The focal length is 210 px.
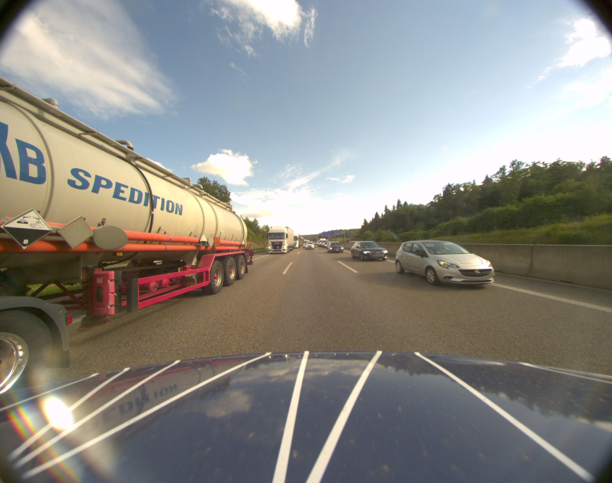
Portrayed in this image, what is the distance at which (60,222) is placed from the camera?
106 inches

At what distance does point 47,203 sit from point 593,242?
1462 inches

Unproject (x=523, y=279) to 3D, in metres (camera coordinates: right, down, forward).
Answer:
(8.04, 1.30, 7.98)

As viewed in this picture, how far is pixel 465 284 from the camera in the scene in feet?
20.5

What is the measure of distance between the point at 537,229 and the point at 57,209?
44.1m

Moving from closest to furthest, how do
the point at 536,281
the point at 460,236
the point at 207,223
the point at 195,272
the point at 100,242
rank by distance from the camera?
the point at 100,242, the point at 195,272, the point at 207,223, the point at 536,281, the point at 460,236

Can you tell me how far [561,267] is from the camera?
687cm

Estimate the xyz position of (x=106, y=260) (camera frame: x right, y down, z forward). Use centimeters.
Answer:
(-297, 24, 318)

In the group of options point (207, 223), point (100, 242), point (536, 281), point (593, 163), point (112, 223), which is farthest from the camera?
point (593, 163)

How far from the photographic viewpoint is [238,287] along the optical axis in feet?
27.5

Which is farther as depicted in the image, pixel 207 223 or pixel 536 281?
pixel 536 281

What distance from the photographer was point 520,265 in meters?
8.18

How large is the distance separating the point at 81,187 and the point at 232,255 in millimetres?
6995

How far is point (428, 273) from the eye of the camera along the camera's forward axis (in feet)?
23.6

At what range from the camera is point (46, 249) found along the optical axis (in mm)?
2376

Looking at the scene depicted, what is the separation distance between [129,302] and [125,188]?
1953 mm

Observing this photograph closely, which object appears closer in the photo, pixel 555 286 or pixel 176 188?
pixel 176 188

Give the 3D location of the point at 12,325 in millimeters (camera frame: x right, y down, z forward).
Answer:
(-2799, 773, 2039)

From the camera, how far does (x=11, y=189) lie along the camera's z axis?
2.22 meters

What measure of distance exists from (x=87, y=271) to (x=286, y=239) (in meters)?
26.0

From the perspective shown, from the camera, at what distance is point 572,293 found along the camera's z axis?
19.4ft

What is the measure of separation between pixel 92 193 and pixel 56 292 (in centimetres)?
177

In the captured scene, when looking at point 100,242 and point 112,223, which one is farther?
point 112,223
